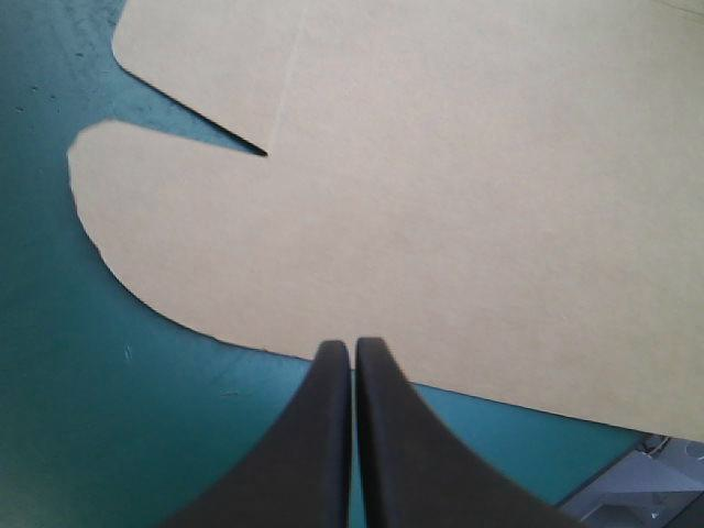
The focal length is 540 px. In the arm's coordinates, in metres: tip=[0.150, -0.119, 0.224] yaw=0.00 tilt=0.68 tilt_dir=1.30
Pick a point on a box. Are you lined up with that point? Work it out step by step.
Box: pixel (440, 198)
Spot straight below the gripper: (287, 390)
Offset right in the picture ≈ 0.087 m
Offset up in the picture ≈ 0.103 m
Picture right, in the arm's axes = (cos(yaw), sin(yaw)) = (cos(0.00), sin(0.00)) = (1.000, 0.000)
Picture up, in the arm's axes = (-sin(yaw), cos(yaw)) = (0.000, 1.000)
Move = offset right × picture right + offset up × picture up = 0.087 × (1.000, 0.000) + 0.103 × (0.000, 1.000) = (0.087, 0.103) m
New position = tip + move = (0.150, -0.119) + (0.087, 0.103) = (0.237, -0.016) m
Length of the move = √(0.087² + 0.103²) = 0.135 m
Lined up (within 0.02 m)? 0.135 ≥ 0.02, so no
